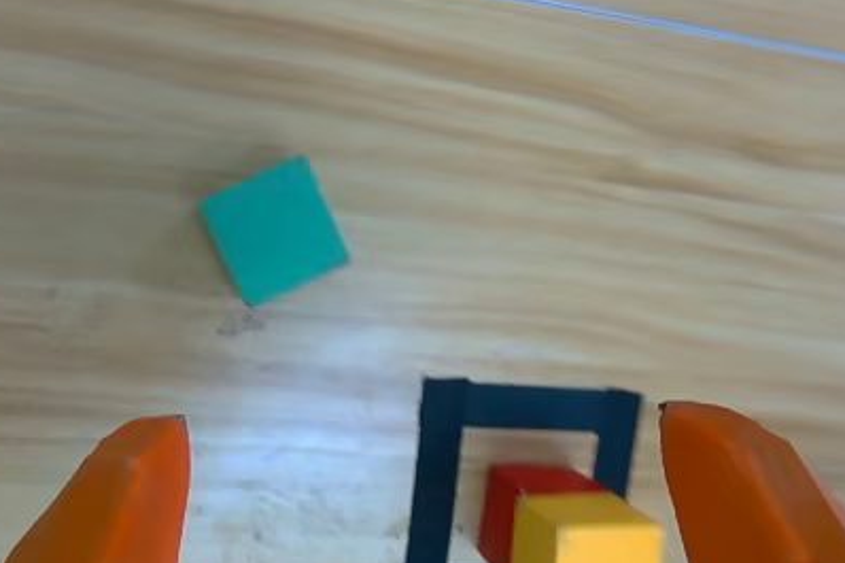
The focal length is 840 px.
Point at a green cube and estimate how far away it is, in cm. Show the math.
Position in the image: (272, 226)
Endpoints: (221, 257), (327, 207)
Apparent size = sqrt((327 - 221)^2 + (257 - 207)^2) = 117 px
Actual size ≈ 4.0 cm
Distance = focal length * actual size / apparent size = 840 * 4.0 / 117 = 28.7 cm
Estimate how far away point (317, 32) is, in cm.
31.6
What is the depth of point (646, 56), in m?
0.34
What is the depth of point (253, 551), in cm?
34.7
